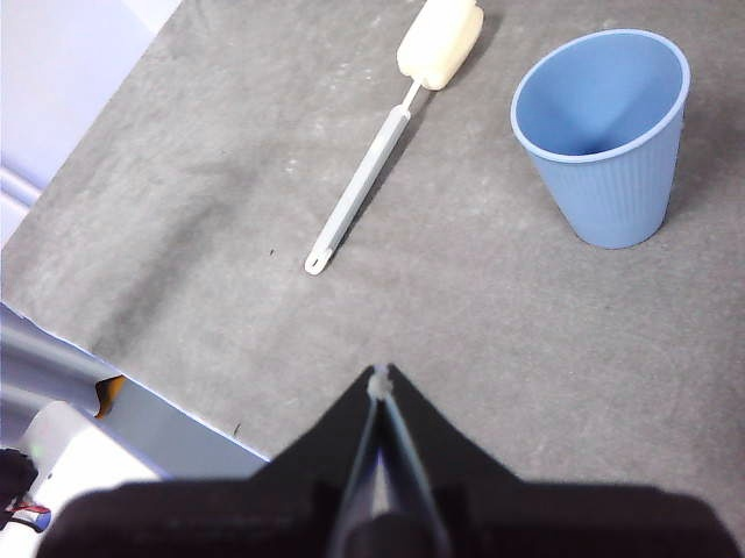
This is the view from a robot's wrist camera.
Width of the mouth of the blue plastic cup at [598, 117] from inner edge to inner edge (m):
0.077
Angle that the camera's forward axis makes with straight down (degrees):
40
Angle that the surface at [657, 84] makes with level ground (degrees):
75
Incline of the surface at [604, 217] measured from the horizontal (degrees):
84
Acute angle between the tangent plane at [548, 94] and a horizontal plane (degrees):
80
